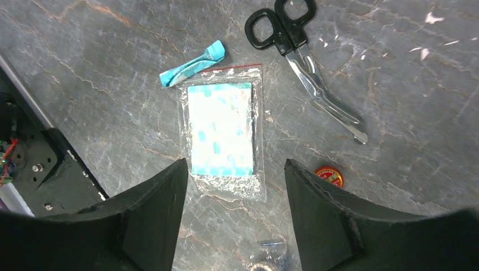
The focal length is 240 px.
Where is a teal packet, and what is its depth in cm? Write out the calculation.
Location: (192, 66)
Opposite edges: (161, 84), (224, 47)
Apparent span = sqrt((224 - 161)^2 + (84 - 47)^2) = 73 px
Real span ≈ 7.4 cm
Depth = focal length * real span / apparent span = 240 * 7.4 / 73 = 24.3 cm
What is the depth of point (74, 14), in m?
0.28
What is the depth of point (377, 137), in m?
0.20
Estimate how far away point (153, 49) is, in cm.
25.7
